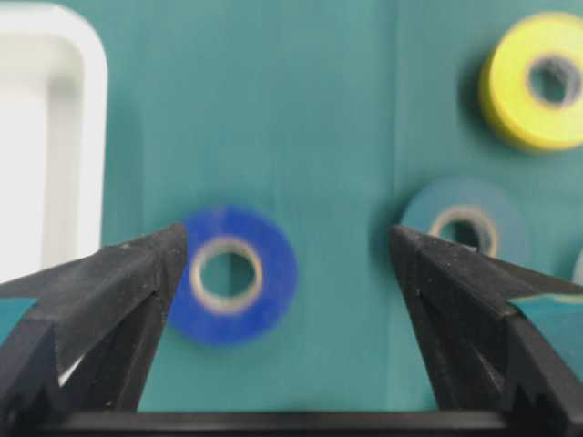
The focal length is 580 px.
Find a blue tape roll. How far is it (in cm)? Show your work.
Position in the image: (211, 319)
Edge pixels: (225, 344), (246, 211)
Span in pixels = √((246 − 225)² + (344 − 211)²) = 135 px
True span ≈ 7.0 cm
Depth = focal length × true span ÷ span in pixels = 580 × 7.0 ÷ 135 = 30.1 cm
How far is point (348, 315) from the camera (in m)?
0.323
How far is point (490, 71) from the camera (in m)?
0.322
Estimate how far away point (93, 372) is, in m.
0.128
